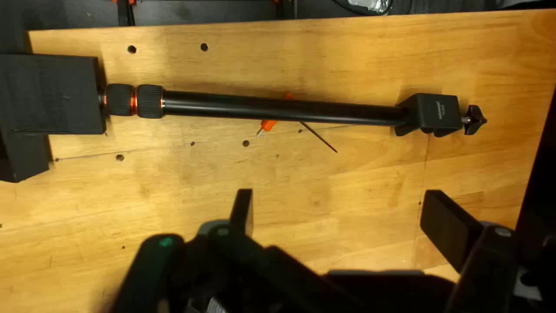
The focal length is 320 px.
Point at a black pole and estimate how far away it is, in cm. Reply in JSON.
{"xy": [182, 103], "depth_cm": 35.3}
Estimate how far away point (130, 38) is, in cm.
35.6
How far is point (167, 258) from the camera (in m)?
0.099
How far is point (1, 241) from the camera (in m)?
0.400
